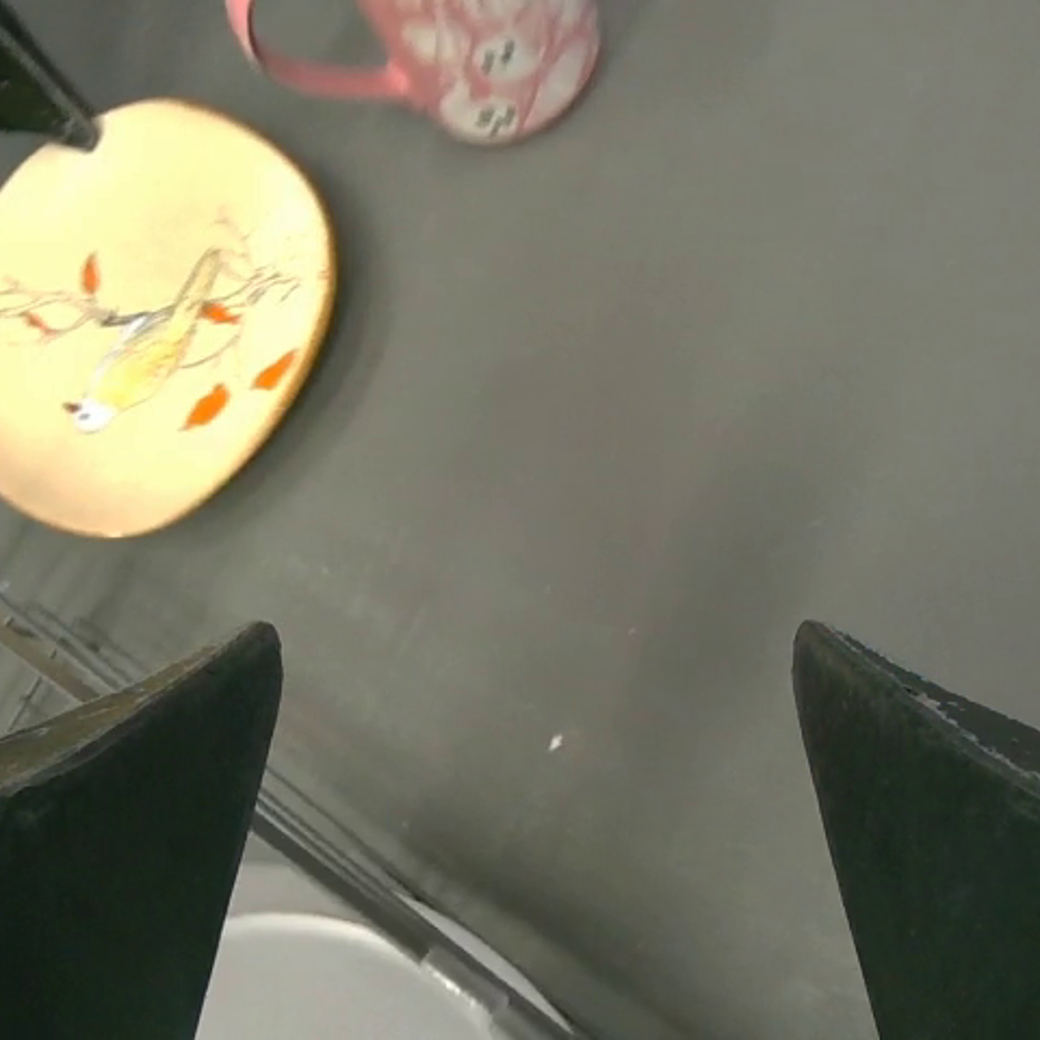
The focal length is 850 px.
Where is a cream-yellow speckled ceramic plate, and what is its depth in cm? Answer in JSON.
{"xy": [133, 323], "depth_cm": 39.0}
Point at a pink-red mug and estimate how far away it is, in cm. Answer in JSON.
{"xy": [495, 66], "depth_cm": 32.0}
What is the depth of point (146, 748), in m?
0.099
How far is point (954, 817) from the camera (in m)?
0.090
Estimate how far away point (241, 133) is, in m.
0.377
